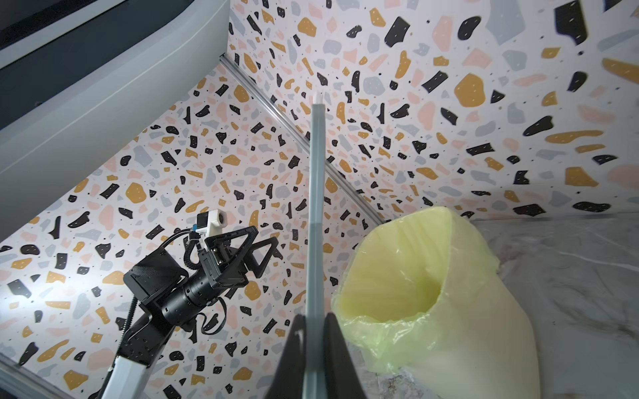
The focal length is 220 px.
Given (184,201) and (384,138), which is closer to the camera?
(384,138)

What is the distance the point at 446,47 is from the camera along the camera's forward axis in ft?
1.381

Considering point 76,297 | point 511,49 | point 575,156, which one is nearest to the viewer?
point 511,49

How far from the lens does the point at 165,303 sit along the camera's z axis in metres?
0.370

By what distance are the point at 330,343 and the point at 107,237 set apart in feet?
2.973

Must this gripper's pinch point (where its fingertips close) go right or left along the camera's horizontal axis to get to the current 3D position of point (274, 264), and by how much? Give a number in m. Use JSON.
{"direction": "left", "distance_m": 0.154}

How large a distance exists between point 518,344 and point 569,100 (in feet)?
1.224

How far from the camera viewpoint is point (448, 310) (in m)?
0.261

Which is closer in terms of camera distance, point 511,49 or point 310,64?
point 511,49

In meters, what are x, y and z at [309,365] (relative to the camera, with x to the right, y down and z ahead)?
(-0.002, 0.050, 0.071)

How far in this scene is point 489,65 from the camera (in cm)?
40.0

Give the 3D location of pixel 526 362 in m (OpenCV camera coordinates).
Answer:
(0.312, 0.227, 0.330)

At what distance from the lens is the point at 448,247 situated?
0.303m

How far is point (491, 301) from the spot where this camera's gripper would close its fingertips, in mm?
341

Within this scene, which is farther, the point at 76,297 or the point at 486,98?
the point at 76,297

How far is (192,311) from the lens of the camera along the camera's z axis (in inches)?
14.74

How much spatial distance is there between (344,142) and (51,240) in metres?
0.938

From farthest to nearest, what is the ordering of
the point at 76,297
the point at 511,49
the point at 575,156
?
1. the point at 76,297
2. the point at 575,156
3. the point at 511,49

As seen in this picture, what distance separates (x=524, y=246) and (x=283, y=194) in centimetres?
73.0

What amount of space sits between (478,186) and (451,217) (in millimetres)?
343

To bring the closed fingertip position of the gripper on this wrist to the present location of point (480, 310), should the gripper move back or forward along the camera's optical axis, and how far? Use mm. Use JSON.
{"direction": "forward", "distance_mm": 196}

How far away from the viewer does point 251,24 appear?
0.689 m

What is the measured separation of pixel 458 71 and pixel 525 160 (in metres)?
0.230

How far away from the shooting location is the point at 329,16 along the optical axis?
52.1 cm

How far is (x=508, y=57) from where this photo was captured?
0.377m

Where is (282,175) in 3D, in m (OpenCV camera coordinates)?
(-0.132, -0.085, 0.915)

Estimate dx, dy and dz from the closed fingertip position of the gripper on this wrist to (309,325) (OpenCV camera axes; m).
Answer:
(-0.001, -0.007, -0.013)
